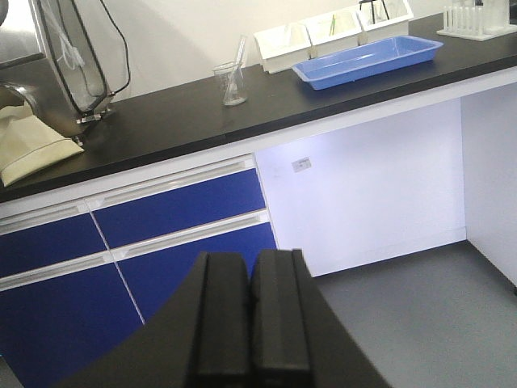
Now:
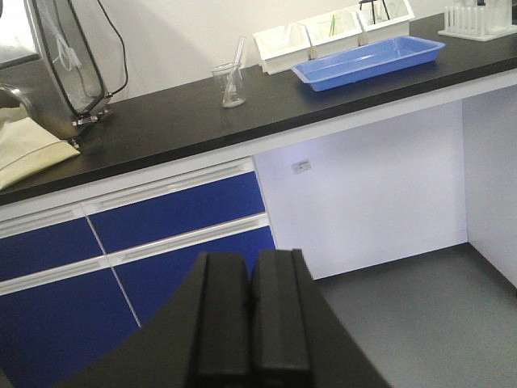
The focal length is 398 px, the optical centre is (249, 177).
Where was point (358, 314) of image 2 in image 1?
[357, 310]
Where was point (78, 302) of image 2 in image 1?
[82, 297]
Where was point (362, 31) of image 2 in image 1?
[361, 30]
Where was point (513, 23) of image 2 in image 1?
[510, 22]
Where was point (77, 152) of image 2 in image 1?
[81, 149]
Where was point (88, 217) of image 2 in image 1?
[92, 213]
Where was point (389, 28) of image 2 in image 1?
[389, 28]
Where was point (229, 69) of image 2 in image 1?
[230, 68]
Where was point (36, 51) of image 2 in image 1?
[41, 50]
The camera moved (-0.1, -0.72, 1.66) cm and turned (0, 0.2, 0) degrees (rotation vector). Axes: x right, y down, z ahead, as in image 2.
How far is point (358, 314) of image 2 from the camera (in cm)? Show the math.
Match in image 1: (357, 310)
Lens distortion: small
Without the rotation = (357, 310) rotated by (0, -0.2, 0) degrees = (356, 310)
Parallax in y = 310 - 314 = -4 px, too small to triangulate
Depth by eye ≈ 128.6 cm
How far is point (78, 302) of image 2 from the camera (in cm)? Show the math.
Match in image 1: (82, 297)
Lens distortion: small
Without the rotation = (82, 297) rotated by (0, -0.2, 0) degrees = (80, 297)
Parallax in y = 297 - 302 = -5 px, too small to triangulate
Depth by eye ≈ 96.0 cm
